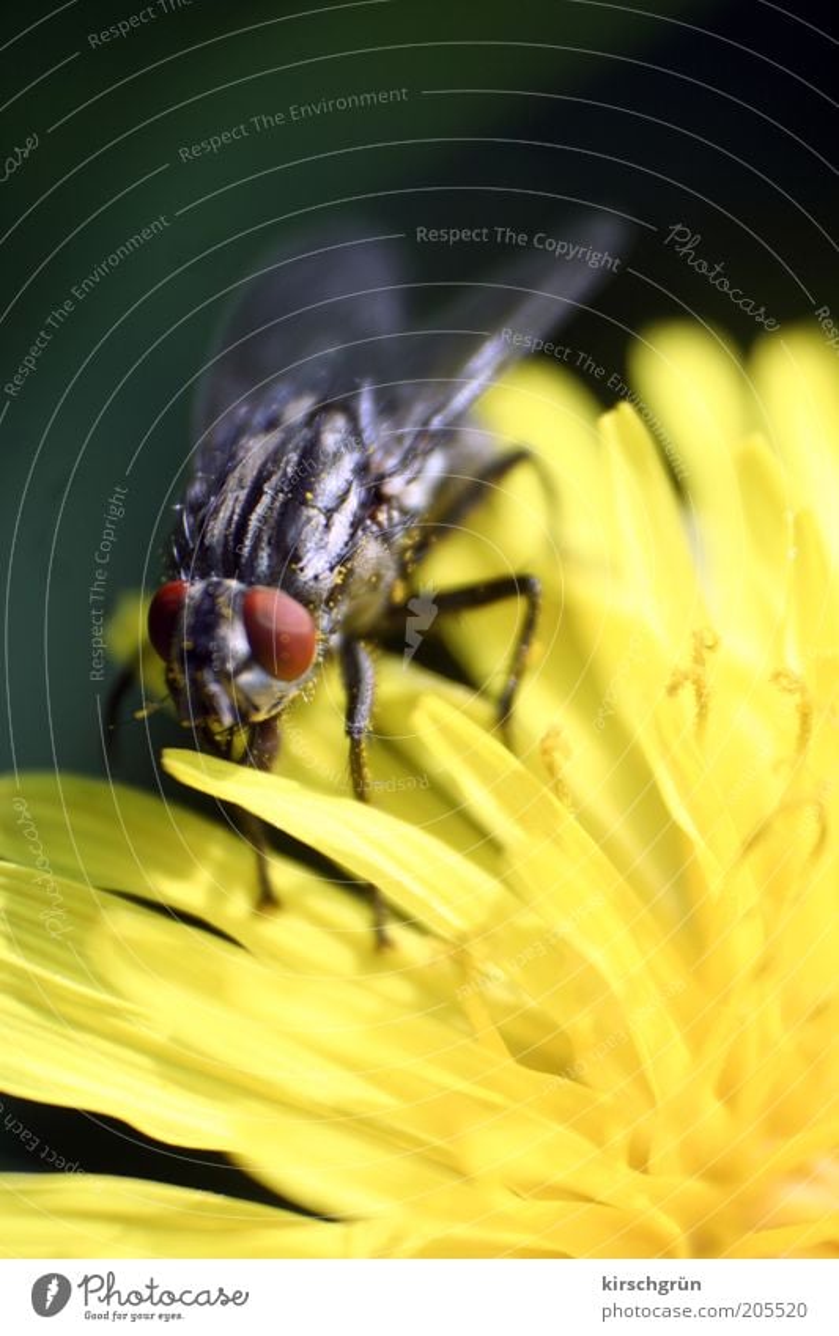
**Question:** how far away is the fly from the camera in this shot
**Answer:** The fly is at a depth of 0.030 m.

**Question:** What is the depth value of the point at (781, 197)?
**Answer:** From the look of it, the point at (781, 197) is 0.033 m from the camera.

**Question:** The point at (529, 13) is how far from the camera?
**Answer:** The point at (529, 13) appears at a camera distance of 0.032 m.

